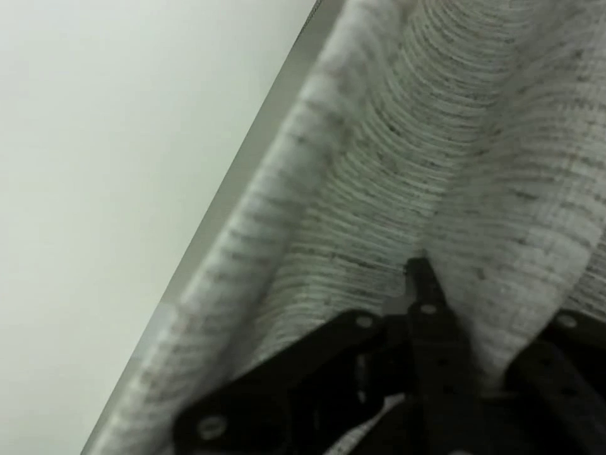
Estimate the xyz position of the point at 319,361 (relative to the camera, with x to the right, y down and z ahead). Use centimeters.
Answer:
(0.4, 3.0, 10.3)

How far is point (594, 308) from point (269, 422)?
10.4cm

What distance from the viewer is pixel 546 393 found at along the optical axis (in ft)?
0.27

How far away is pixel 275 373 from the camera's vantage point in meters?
0.10

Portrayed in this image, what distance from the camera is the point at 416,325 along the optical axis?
11.3cm

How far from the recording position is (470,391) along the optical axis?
0.09 meters

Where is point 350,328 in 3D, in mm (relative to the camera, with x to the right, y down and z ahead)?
(12, 25, 115)

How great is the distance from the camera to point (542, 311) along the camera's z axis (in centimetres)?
10.5

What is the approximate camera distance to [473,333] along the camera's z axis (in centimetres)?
11.4

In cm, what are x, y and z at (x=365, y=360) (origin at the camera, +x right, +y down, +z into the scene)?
(1.5, 3.3, 11.3)

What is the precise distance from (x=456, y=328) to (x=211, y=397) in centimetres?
5.9

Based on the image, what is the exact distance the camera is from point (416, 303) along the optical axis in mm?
126

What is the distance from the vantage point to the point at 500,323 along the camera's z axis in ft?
0.35

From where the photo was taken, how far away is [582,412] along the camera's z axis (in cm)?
7.6
